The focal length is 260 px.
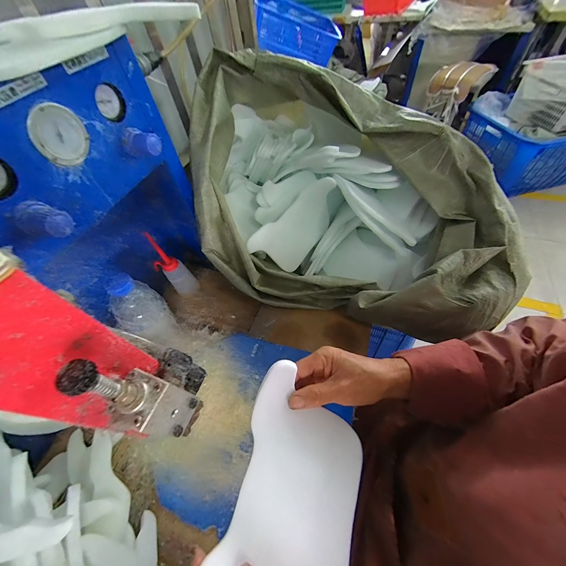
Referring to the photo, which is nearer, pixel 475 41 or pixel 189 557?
pixel 189 557

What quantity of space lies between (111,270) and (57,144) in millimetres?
260

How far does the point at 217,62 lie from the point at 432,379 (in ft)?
2.038

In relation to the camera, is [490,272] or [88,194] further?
[490,272]

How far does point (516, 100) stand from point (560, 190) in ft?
1.992

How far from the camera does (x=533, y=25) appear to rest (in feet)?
5.676

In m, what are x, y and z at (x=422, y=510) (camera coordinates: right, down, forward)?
(0.182, 0.298, 0.344)

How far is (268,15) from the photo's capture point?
169.1 cm

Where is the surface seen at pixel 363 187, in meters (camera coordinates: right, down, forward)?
(0.185, -0.219, 0.601)

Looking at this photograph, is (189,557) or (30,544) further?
(189,557)

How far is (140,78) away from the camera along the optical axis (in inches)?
13.96

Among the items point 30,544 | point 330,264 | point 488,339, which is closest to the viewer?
point 30,544

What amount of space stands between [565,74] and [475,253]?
5.412 ft

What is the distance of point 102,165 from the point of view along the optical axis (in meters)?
0.335

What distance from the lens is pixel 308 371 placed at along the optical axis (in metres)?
0.319

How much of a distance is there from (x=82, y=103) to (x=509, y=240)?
64.8cm

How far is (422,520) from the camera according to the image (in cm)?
33.9

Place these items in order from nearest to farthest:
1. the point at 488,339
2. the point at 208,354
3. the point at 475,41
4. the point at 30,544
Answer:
the point at 30,544 < the point at 488,339 < the point at 208,354 < the point at 475,41

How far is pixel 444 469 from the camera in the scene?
31.6 cm

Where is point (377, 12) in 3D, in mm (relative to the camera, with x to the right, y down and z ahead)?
(654, -1861, 1810)

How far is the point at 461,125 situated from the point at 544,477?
2.737 m

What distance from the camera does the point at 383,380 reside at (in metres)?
0.303

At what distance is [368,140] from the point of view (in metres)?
0.586
